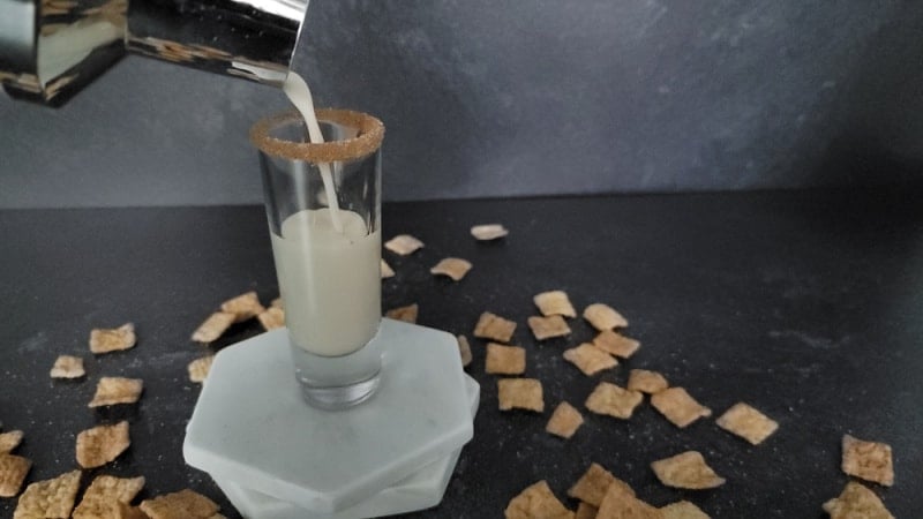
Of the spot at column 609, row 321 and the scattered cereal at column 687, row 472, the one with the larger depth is the spot at column 609, row 321.
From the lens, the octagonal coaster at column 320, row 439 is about 0.307 meters away.
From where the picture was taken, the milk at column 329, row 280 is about 0.300 meters away.
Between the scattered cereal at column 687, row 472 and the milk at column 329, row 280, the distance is 0.139 meters.
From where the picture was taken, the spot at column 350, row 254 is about 0.298 meters away.
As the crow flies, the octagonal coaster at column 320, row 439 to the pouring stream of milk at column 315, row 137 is 0.099 meters.
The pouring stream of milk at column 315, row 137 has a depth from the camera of 0.287 meters.
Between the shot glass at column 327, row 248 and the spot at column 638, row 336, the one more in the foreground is the shot glass at column 327, row 248.
